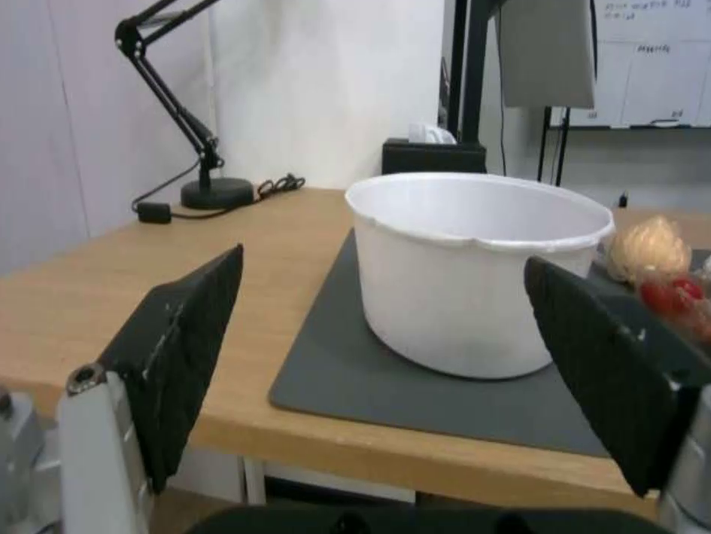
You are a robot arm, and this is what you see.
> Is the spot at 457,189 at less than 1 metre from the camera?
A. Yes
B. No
A
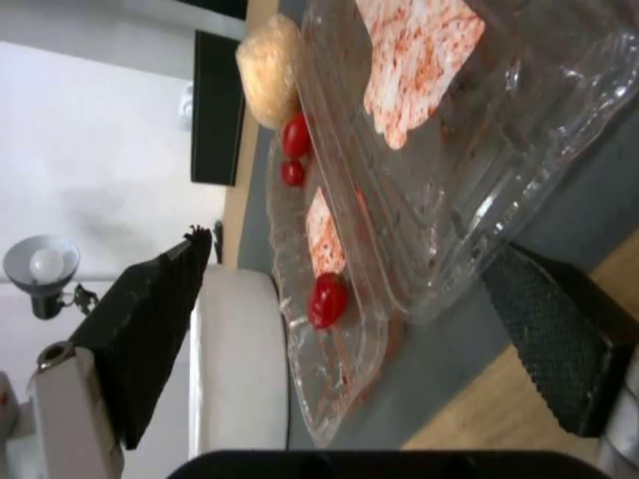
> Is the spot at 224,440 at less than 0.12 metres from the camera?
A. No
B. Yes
A
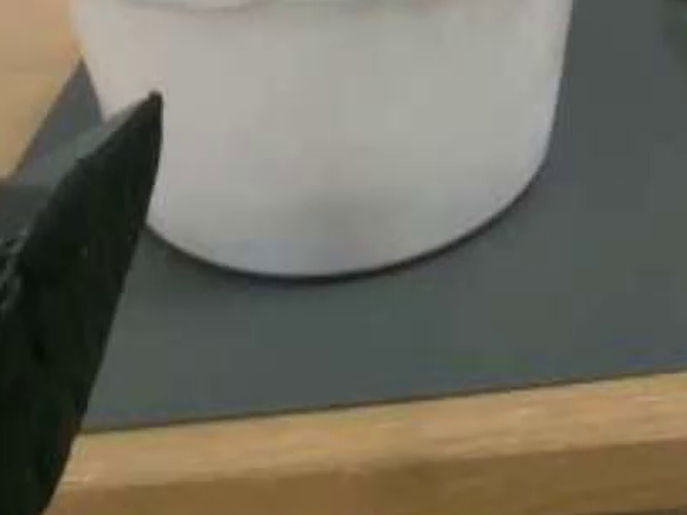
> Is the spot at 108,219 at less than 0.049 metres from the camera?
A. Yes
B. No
B
